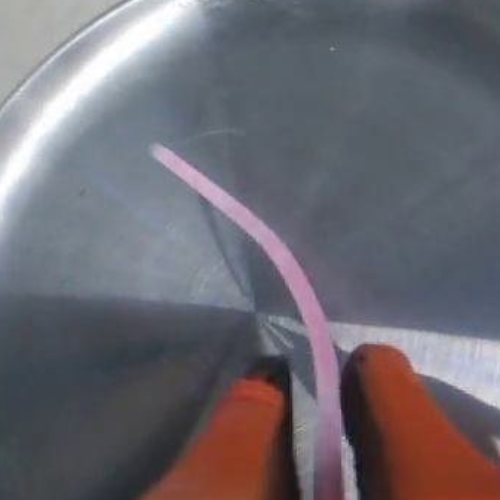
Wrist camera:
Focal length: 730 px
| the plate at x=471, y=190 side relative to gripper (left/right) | Right |
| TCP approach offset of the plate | 123 millimetres |
